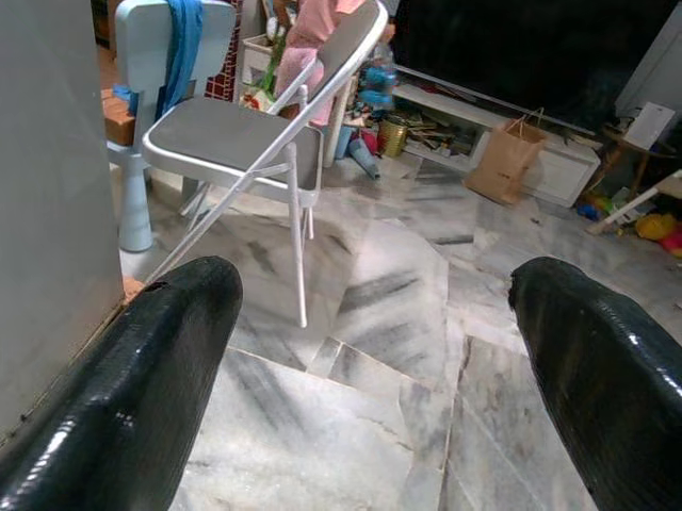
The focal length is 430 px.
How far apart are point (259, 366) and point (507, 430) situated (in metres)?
0.628

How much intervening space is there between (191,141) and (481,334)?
971mm

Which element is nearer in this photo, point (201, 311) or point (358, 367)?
point (201, 311)

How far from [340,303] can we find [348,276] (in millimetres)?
136

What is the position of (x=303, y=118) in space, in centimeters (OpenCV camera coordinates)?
(-7.0, -25.0, 81.7)

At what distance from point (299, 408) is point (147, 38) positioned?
0.871 m

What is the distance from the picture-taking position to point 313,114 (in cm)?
81.8

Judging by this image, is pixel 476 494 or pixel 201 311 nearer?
pixel 201 311

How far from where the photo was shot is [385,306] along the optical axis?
130.3 centimetres

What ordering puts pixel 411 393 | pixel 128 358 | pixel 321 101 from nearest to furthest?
pixel 128 358, pixel 321 101, pixel 411 393

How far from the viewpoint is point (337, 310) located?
4.088 ft

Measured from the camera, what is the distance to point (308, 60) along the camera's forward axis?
131.9cm

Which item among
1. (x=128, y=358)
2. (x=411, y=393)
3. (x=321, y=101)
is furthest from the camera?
(x=411, y=393)

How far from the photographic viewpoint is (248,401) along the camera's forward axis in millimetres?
959

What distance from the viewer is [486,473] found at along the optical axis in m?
0.949

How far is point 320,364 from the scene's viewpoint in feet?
3.546

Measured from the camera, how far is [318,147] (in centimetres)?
110.8

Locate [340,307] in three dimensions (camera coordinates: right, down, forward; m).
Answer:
(0.002, 0.168, 1.257)

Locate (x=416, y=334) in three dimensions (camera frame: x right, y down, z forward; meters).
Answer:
(0.220, 0.245, 1.236)

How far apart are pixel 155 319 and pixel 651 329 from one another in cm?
7.8

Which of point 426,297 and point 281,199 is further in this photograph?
point 426,297

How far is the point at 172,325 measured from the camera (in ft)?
0.218

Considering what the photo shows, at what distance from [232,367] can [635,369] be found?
1035 mm
